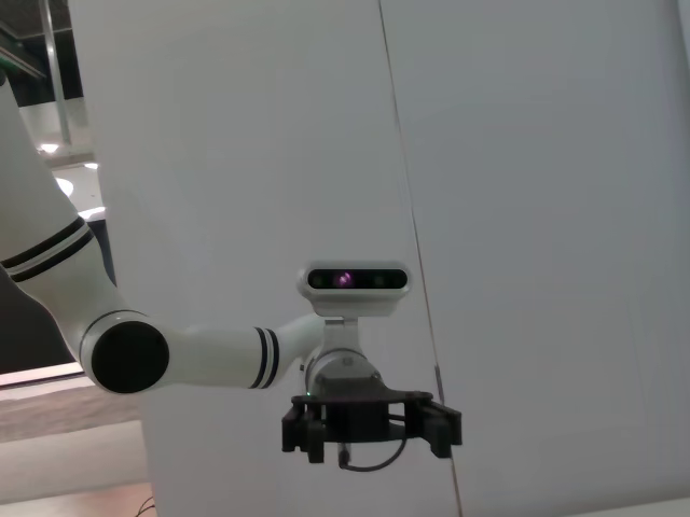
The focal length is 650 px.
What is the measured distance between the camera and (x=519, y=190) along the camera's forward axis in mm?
838

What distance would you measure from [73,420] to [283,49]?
318.4 centimetres

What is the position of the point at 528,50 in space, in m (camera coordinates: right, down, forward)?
(0.221, -0.265, 0.827)

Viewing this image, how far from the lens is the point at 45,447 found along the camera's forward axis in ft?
10.95

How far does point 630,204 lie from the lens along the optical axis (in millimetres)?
844

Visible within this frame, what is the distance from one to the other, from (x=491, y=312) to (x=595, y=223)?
176mm

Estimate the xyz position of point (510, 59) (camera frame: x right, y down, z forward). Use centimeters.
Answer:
(19.9, -25.3, 82.7)

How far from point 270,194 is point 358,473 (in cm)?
38.0

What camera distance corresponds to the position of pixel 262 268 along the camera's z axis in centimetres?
83.6

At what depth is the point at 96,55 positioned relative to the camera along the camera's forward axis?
820 millimetres

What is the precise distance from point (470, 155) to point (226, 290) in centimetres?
35.6

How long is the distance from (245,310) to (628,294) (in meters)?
0.49

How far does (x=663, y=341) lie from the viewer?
2.801ft

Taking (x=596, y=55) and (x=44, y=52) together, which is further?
(x=44, y=52)

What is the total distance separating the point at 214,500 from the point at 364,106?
539mm

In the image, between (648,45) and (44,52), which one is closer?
(648,45)

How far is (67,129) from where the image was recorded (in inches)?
154.22

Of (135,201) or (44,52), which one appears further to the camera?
(44,52)

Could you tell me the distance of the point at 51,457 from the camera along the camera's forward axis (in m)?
3.25

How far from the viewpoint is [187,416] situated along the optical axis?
0.83m

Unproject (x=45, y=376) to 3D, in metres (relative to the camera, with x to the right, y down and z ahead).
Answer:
(-1.685, 0.637, 3.621)
